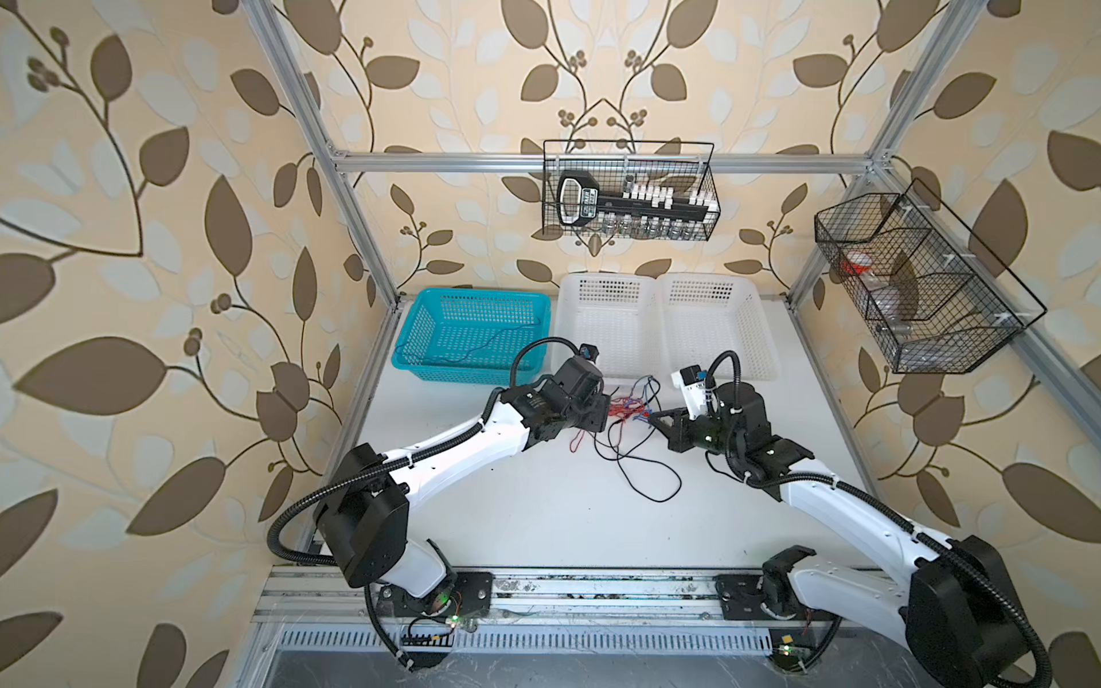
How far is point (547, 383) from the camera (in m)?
0.64
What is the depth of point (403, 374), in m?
1.01
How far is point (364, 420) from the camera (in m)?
1.00
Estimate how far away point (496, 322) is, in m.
1.15
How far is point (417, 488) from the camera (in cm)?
44.4
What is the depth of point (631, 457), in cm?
90.0
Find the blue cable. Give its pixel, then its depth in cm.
(500, 335), 114.3 cm
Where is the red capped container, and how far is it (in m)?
(854, 263), 0.818 m
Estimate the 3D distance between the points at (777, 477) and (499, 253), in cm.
85.3
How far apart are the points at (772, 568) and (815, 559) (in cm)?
6.5
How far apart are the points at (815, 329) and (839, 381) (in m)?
0.18
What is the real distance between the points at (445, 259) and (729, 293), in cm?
78.0
